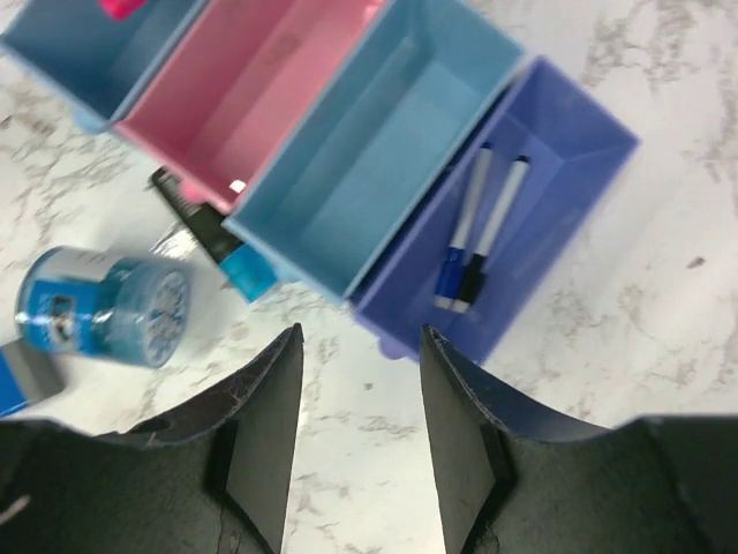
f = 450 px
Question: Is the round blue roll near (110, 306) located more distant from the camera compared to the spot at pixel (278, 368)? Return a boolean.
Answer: True

